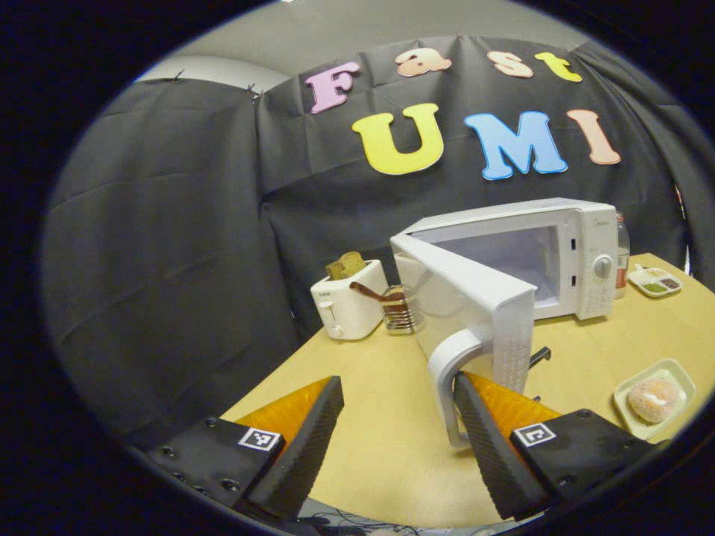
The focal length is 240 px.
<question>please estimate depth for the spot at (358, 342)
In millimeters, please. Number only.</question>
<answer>587</answer>
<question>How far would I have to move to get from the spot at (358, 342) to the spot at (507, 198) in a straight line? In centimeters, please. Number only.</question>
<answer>73.1</answer>
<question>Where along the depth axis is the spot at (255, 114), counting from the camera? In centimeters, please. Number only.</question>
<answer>92.7</answer>
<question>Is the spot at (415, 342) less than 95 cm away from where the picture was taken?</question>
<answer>Yes</answer>
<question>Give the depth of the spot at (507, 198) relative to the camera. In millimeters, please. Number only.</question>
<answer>684</answer>
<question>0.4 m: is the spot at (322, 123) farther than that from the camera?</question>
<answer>Yes</answer>
